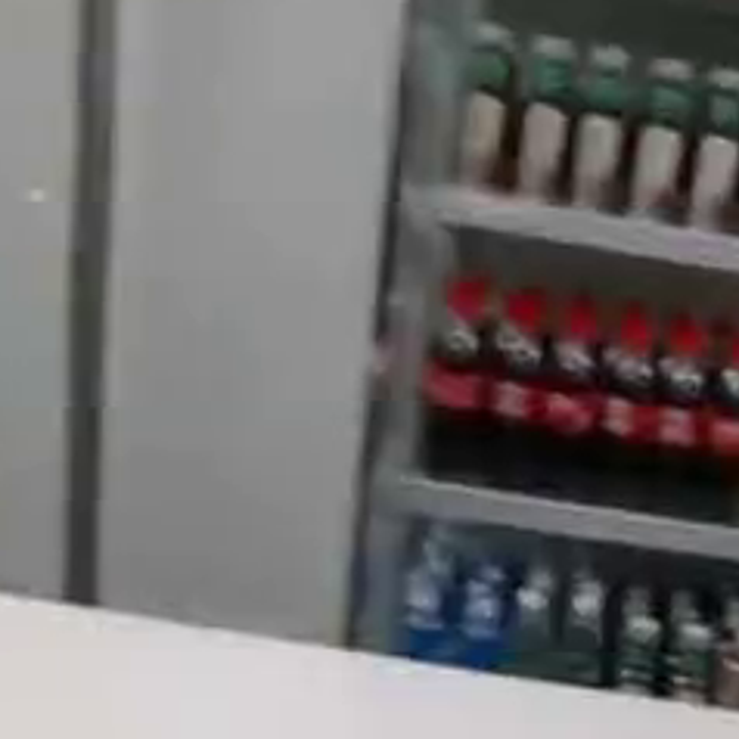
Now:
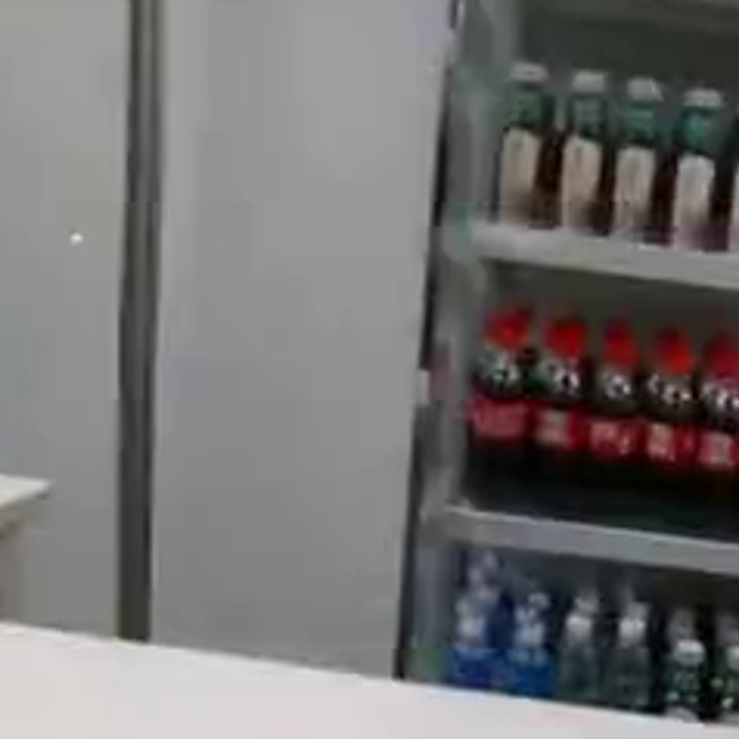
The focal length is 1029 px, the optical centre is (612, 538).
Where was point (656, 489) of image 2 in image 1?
[614, 464]
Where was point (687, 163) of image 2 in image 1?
[652, 133]
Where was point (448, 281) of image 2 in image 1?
[407, 246]
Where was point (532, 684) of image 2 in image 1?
[485, 658]
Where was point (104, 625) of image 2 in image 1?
[45, 584]
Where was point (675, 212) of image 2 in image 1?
[638, 184]
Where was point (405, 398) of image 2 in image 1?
[355, 366]
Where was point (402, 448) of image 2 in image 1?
[351, 417]
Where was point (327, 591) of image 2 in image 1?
[279, 560]
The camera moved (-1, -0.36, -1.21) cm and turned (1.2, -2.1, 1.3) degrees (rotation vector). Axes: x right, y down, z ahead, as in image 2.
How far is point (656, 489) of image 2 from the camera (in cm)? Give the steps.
Same point in image 1: (614, 464)
Lens distortion: small
Without the rotation = (614, 464) rotated by (-1.2, 2.1, -1.3) degrees = (650, 485)
Shift in x = 650 - 656 = -6 px, too small to triangulate
Estimated depth ≈ 135.8 cm
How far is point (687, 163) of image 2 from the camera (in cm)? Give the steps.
Same point in image 1: (652, 133)
Lens distortion: small
Without the rotation = (652, 133) rotated by (-1.2, 2.1, -1.3) degrees = (680, 156)
Shift in x = 680 - 687 = -7 px, too small to triangulate
Estimated depth ≈ 126.8 cm
